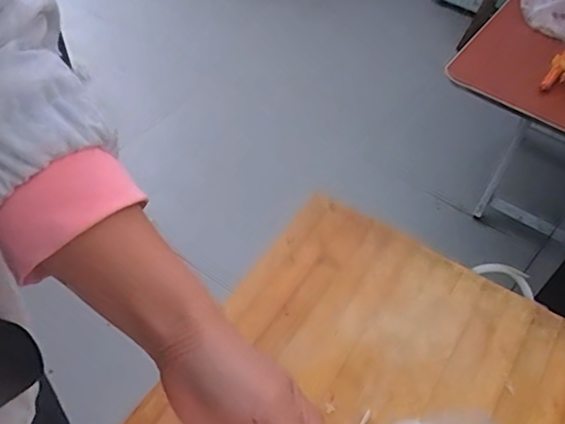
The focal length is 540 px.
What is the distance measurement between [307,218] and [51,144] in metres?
0.263

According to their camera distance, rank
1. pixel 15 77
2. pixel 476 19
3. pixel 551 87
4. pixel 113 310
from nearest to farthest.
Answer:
pixel 15 77 < pixel 113 310 < pixel 551 87 < pixel 476 19

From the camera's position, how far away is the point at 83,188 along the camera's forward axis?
27.6 cm

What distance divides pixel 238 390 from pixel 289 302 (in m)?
0.185

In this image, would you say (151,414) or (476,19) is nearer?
(151,414)

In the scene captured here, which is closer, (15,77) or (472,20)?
(15,77)

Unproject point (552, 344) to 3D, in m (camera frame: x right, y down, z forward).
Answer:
(0.215, 0.106, 0.423)

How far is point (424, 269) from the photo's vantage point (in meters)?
0.464

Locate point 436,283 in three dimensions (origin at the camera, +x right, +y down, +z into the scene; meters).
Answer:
(0.131, 0.061, 0.456)

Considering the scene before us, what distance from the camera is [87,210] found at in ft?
0.901

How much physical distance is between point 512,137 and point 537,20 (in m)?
0.479

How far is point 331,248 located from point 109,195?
0.235 m

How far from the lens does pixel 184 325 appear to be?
279 millimetres

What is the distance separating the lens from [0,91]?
260mm

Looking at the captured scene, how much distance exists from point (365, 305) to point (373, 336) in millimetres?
26

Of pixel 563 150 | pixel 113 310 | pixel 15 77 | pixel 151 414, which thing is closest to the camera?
pixel 15 77

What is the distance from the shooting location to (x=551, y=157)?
1580mm

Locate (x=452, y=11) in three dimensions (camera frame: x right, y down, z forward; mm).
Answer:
(687, -810, 2166)

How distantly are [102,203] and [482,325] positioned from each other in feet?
1.021

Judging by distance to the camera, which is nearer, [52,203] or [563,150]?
[52,203]

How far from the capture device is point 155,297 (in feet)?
0.921

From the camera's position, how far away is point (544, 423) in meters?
0.382

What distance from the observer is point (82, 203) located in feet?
0.900
